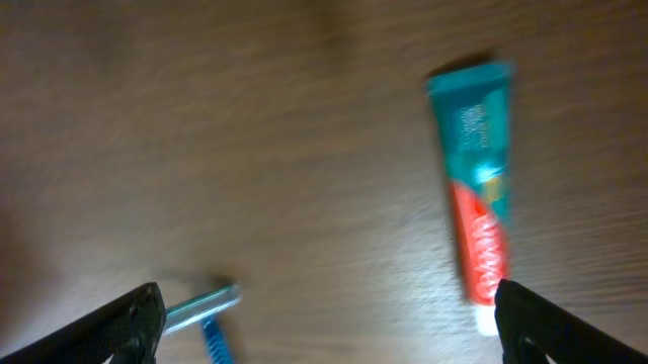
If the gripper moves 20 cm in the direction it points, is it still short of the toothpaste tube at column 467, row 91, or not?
no

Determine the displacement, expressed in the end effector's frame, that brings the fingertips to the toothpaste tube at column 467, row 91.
right 6.8 cm, up 4.5 cm, forward 8.6 cm

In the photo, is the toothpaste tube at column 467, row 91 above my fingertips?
yes

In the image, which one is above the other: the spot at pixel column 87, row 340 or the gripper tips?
the gripper tips

